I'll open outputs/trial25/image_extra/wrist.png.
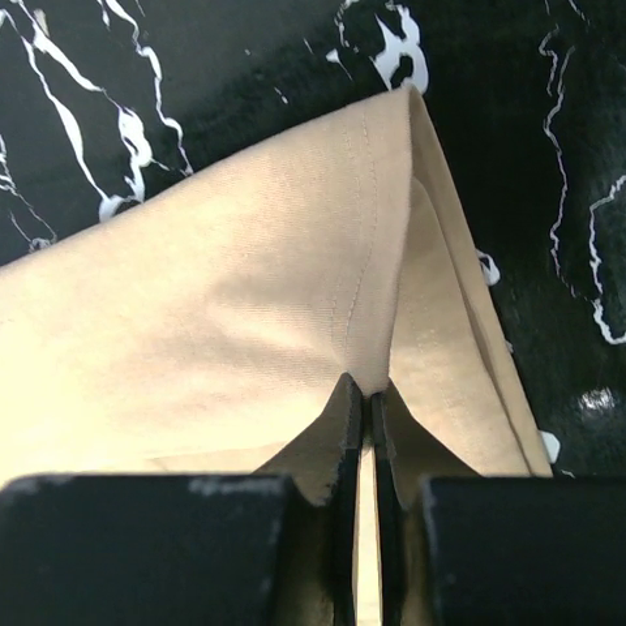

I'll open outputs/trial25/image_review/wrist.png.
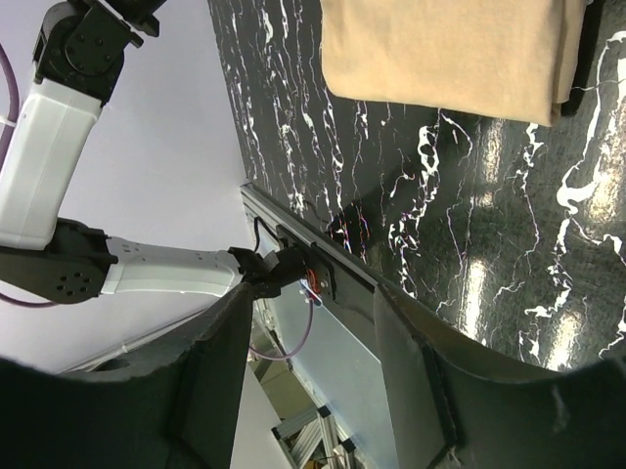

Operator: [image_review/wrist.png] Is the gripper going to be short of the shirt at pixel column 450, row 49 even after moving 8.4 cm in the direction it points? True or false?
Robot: True.
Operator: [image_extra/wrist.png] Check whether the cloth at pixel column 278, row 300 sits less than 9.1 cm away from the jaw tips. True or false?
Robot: True.
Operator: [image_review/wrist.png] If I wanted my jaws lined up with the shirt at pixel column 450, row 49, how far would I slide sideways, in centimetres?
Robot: 9.5 right
